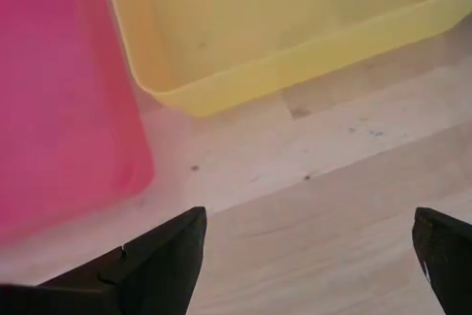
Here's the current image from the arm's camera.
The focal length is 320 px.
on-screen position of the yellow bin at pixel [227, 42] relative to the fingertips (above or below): above
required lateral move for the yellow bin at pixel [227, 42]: left
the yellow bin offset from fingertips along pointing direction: 180 millimetres
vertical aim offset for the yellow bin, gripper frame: up by 61 millimetres
